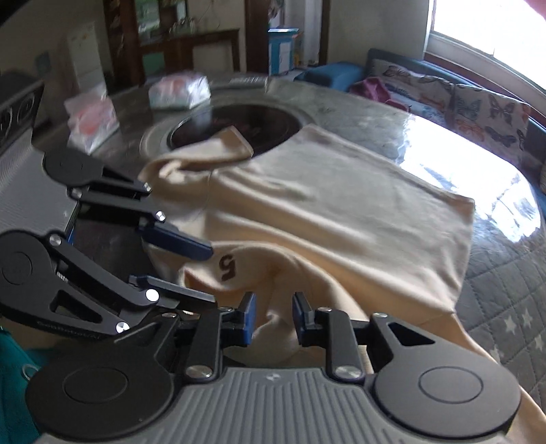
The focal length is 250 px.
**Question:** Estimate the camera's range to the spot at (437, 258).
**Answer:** It's 21.0 cm away.

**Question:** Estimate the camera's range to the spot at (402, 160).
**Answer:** It's 34.2 cm away.

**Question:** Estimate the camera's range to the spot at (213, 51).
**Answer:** It's 206.0 cm away.

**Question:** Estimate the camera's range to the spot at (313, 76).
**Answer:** It's 116.3 cm away.

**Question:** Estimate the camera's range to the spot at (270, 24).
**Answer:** It's 271.5 cm away.

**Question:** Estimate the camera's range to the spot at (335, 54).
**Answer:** It's 164.1 cm away.

